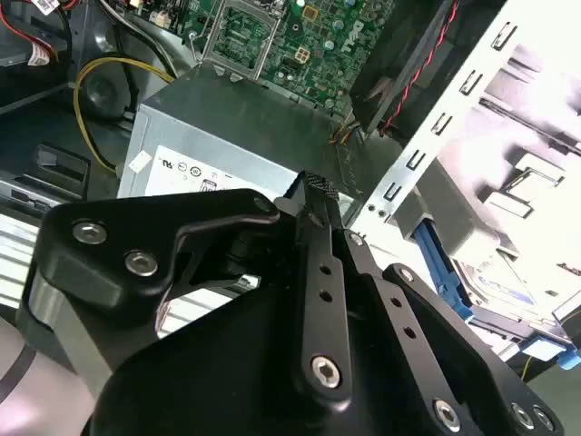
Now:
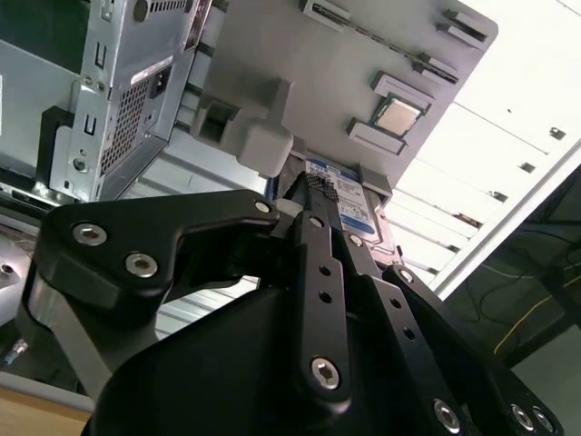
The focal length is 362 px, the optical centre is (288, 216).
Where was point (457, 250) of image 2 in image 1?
[555, 294]
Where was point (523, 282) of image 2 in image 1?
hidden
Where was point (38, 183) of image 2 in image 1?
hidden
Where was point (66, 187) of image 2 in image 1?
hidden
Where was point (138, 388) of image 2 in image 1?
on the gripper
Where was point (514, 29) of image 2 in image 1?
out of view
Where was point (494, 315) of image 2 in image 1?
hidden
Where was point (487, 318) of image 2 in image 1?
hidden
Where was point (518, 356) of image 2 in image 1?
[542, 365]
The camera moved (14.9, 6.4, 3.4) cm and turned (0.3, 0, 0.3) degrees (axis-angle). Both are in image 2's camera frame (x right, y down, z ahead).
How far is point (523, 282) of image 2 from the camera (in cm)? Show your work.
Same point in image 1: hidden, so can't triangulate
Depth by eye ≈ 150.3 cm
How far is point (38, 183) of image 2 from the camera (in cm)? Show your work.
Same point in image 1: hidden, so can't triangulate
Depth by eye ≈ 21.4 cm
